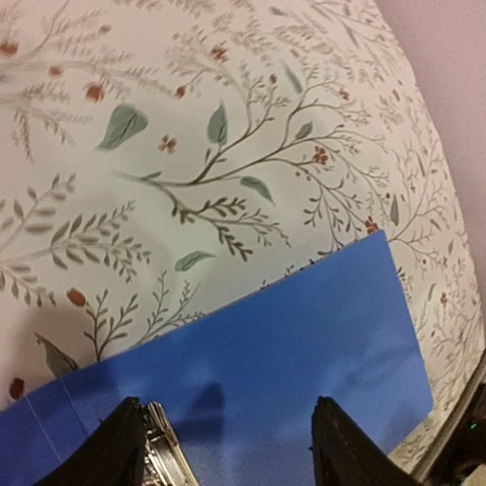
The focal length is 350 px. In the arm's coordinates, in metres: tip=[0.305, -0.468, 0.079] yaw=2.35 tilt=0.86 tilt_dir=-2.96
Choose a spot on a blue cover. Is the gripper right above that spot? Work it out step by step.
Blue cover: pixel (240, 377)
Where the gripper would land: (146, 381)
Gap right in the picture ≈ 0.053 m
Gap up in the picture ≈ -0.002 m
Picture right, in the arm's axes = (cos(yaw), sin(yaw)) = (cos(2.35), sin(2.35)) = (-0.703, 0.711)
Picture up, in the arm's axes = (-sin(yaw), cos(yaw)) = (-0.711, -0.703)
Move = gap right · picture right + gap up · picture up = 0.053 · (-0.703, 0.711) + (-0.002) · (-0.711, -0.703) = (-0.036, 0.039) m
Goal = tip + move = (0.305, -0.468) + (-0.036, 0.039) = (0.269, -0.429) m
Distance to move = √((-0.036)² + 0.039²) = 0.053 m
Lined up (within 0.02 m)? 0.053 ≥ 0.02, so no
